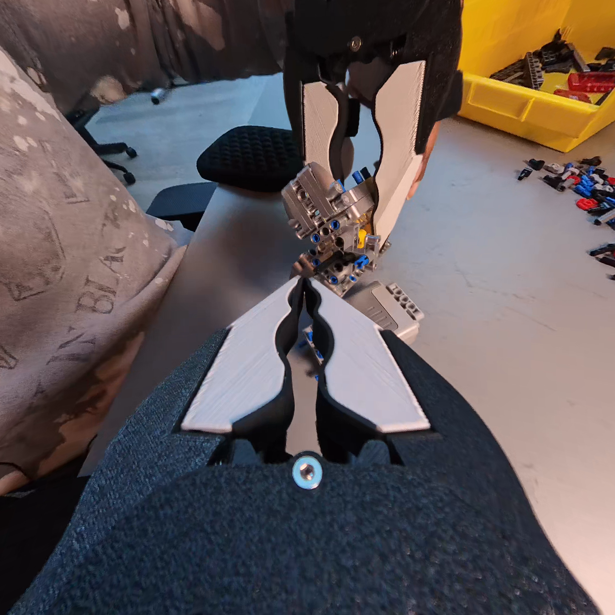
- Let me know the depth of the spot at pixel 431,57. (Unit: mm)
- The depth is 133 mm.
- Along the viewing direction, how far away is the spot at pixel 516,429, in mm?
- Roughly 178 mm.
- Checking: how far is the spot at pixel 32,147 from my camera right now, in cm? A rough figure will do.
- Estimated at 20 cm.
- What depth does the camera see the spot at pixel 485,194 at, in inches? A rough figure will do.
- Roughly 12 in.
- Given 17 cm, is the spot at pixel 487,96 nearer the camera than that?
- No
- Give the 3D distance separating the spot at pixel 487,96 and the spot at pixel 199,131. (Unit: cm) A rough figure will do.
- It comes to 242 cm.
